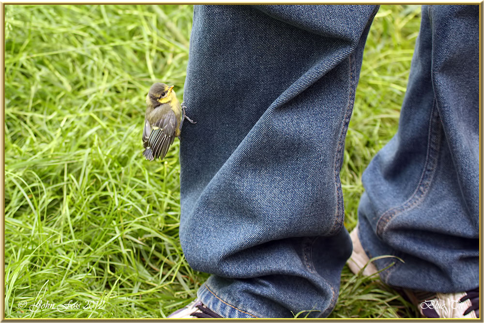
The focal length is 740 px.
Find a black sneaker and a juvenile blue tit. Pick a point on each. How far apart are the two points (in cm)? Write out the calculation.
Black sneaker: at (194, 312), depth ≈ 88.4 cm
Juvenile blue tit: at (162, 120), depth ≈ 88.6 cm
Difference in the image plane ≈ 23.0 cm
Depth difference = 88.6 - 88.4 = 0.2 cm
Distance = sqrt(difference in the image plane^2 + depth difference^2) = sqrt(23.0^2 + 0.2^2) = 23.0 cm
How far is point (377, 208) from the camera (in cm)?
95.7
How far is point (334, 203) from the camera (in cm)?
84.9
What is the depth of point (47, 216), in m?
1.06
